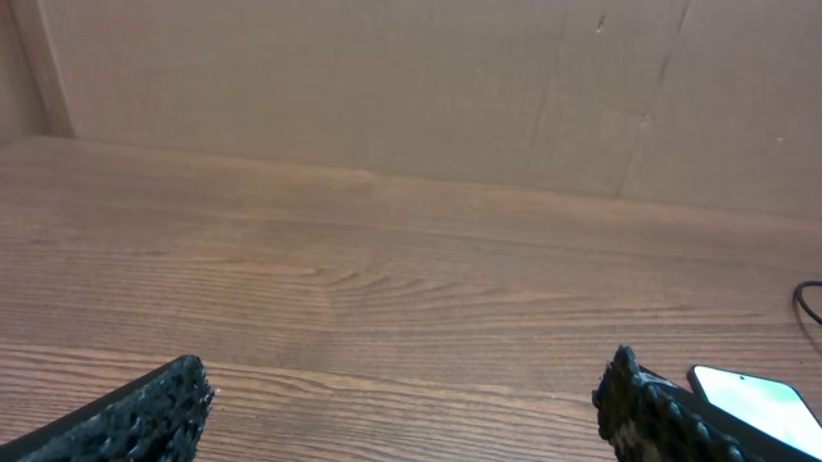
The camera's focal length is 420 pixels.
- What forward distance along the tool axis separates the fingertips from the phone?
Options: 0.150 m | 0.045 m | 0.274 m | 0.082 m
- 0.150 m
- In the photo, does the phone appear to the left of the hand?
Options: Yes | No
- No
